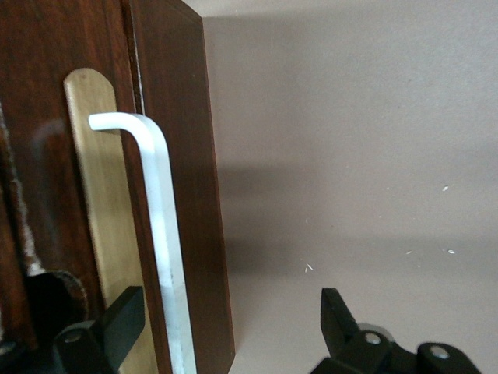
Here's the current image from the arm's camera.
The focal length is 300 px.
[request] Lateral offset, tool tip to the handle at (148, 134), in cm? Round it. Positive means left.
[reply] 4
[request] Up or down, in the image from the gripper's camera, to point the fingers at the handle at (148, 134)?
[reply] up
